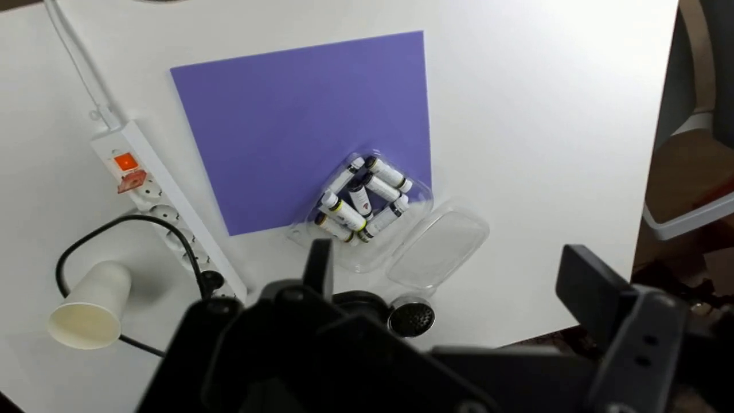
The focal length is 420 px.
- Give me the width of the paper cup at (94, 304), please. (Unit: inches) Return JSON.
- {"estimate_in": 3.3}
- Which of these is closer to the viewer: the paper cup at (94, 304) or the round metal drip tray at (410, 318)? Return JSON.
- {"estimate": "paper cup"}
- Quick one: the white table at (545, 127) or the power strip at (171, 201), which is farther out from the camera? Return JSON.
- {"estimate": "white table"}
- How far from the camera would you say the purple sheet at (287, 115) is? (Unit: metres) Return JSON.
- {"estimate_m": 0.574}
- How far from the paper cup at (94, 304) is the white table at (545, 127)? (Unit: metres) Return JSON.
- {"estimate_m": 0.690}
